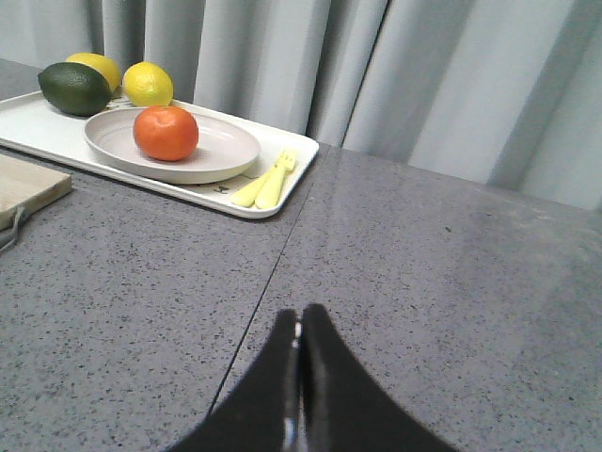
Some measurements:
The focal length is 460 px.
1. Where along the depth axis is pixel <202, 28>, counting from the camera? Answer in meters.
0.664 meters, roughly.
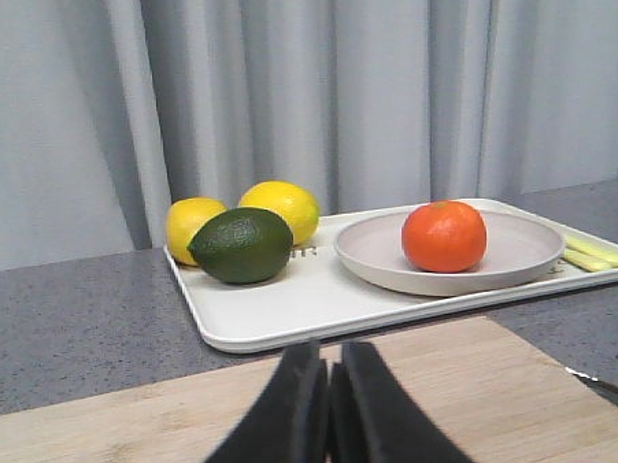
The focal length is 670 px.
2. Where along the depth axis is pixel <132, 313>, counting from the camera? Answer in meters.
0.533 meters, roughly.
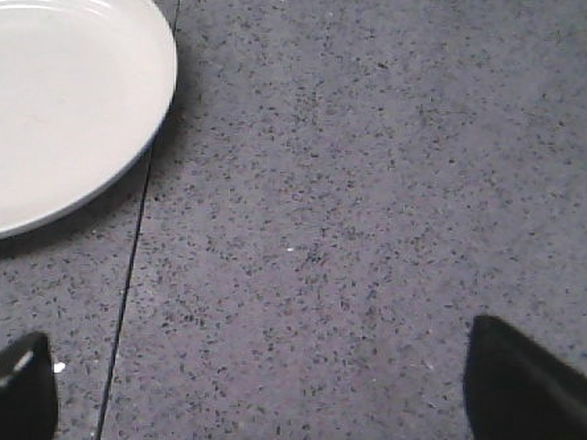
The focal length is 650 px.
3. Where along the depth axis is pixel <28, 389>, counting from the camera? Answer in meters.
0.098 meters, roughly.
